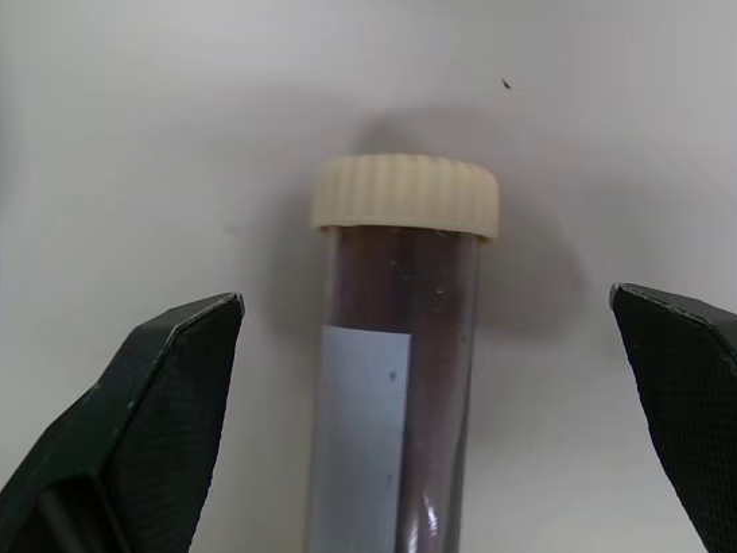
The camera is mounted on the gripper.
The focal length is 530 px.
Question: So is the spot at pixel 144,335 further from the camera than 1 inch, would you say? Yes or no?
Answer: Yes.

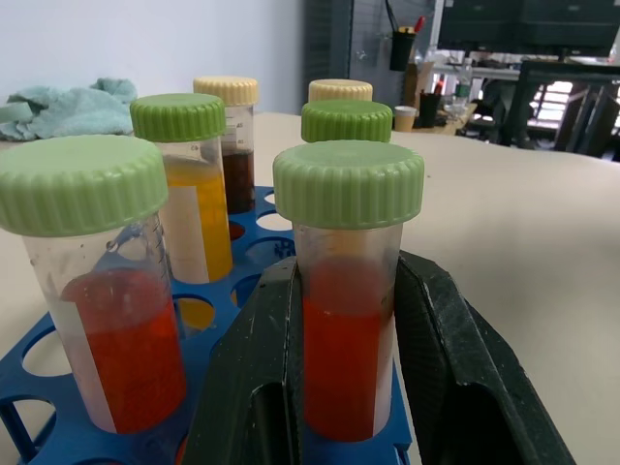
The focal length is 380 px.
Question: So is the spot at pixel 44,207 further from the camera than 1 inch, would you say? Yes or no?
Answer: Yes.

